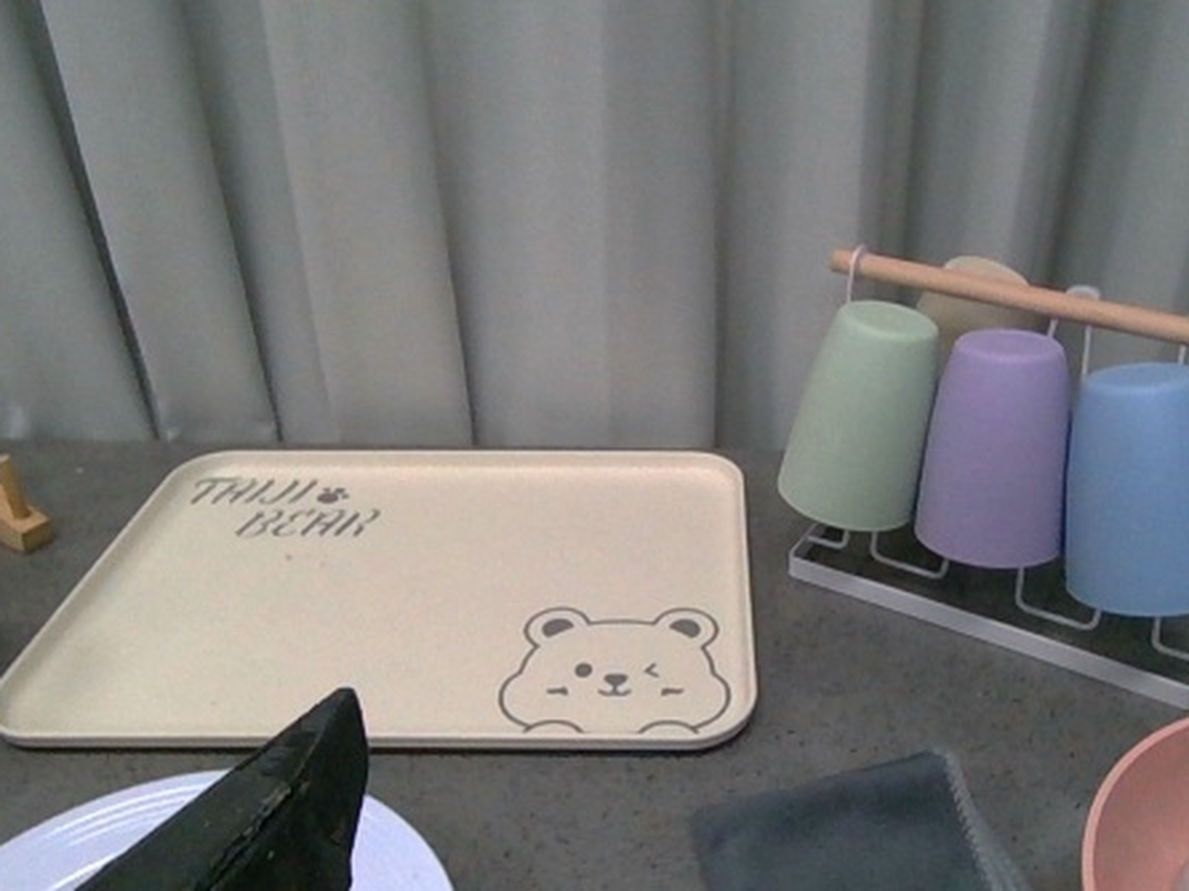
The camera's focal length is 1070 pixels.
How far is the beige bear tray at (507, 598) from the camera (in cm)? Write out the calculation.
True size ~ 38.9 cm
Edge pixels: (67, 600), (747, 600)
Size in pixels = 747 - 67 = 680 px
Distance from the camera = focal length * true size / size in pixels = 1070 * 38.9 / 680 = 61.2 cm
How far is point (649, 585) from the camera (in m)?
0.627
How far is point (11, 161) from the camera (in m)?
0.669
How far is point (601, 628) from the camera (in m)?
0.591
